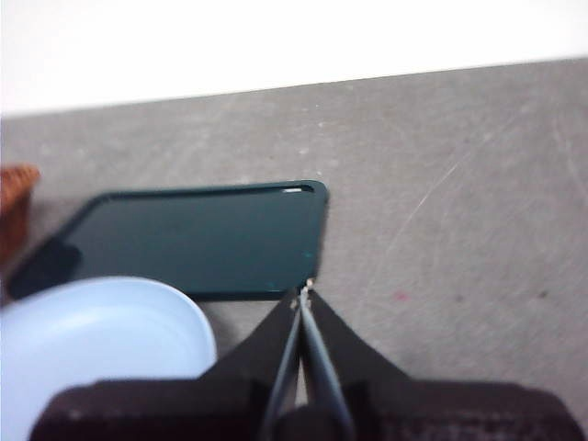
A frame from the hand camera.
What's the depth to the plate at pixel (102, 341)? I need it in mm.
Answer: approximately 294 mm
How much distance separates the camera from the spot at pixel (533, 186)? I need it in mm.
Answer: approximately 373 mm
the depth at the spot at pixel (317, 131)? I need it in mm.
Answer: approximately 554 mm
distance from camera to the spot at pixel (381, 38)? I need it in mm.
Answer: approximately 690 mm
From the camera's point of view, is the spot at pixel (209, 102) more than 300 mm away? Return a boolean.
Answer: true
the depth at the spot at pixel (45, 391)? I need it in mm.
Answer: approximately 263 mm
